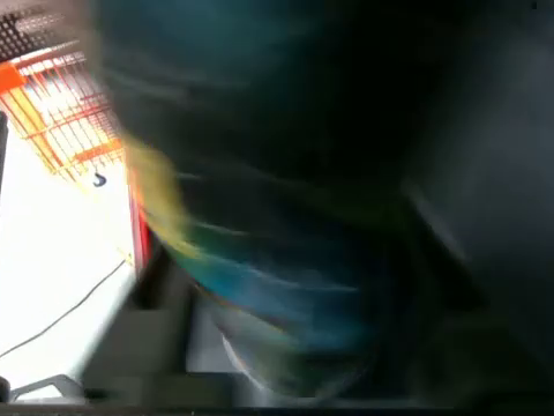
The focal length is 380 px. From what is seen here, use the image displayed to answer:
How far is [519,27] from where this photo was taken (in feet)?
0.877

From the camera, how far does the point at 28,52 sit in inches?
23.99

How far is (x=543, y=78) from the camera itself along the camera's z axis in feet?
0.819

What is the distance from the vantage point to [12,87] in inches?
25.05
